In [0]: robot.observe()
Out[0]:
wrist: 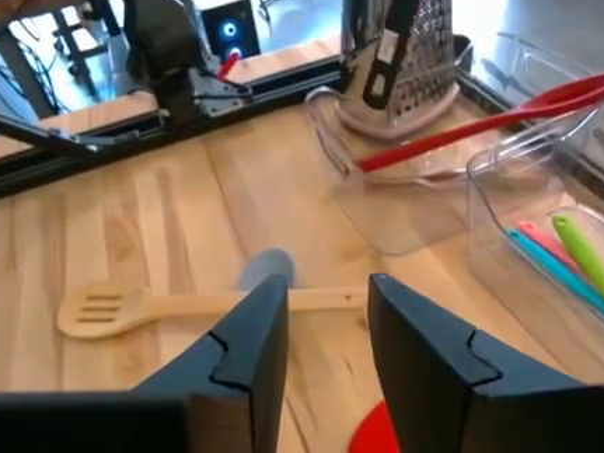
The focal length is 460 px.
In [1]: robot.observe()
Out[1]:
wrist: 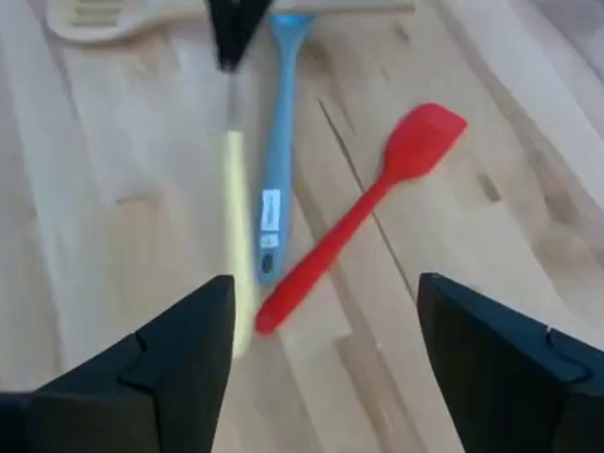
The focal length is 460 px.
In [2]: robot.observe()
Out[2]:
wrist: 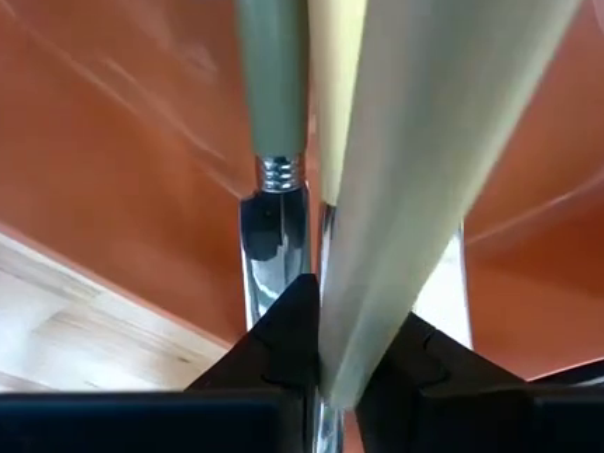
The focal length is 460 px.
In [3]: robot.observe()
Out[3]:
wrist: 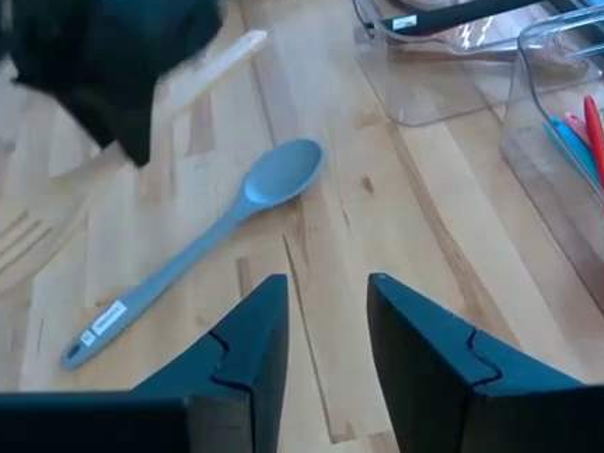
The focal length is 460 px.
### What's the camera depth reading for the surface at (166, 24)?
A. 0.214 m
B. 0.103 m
A

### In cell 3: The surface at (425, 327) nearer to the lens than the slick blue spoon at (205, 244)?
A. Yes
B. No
A

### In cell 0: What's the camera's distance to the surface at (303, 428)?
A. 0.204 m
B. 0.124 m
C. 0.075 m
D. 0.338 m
D

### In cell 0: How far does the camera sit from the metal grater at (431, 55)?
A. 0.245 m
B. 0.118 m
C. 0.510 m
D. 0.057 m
C

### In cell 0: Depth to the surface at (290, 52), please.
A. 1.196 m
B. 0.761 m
B

